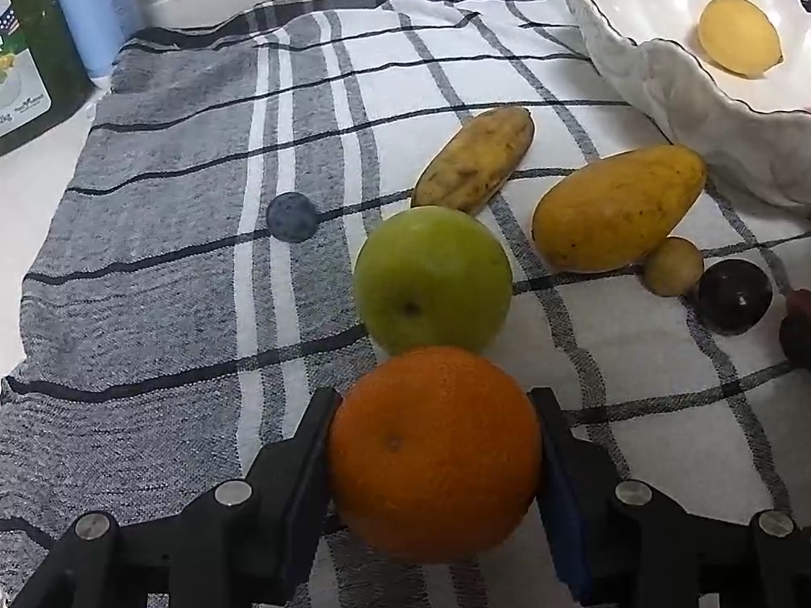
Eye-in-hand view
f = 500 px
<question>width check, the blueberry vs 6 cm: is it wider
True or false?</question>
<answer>False</answer>
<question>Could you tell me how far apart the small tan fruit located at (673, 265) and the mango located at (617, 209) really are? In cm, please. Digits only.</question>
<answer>3.3</answer>
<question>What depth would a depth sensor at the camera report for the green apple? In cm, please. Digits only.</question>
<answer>13.4</answer>
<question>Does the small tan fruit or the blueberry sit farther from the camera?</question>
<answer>blueberry</answer>
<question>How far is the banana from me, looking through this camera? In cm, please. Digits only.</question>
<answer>19.2</answer>
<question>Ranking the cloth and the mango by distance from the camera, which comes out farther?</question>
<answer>cloth</answer>
